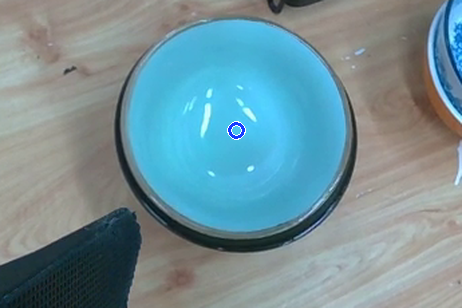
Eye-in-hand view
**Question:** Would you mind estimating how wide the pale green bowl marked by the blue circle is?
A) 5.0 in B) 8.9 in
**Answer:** A) 5.0 in

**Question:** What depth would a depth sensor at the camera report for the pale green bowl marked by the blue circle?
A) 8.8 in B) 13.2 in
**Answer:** B) 13.2 in

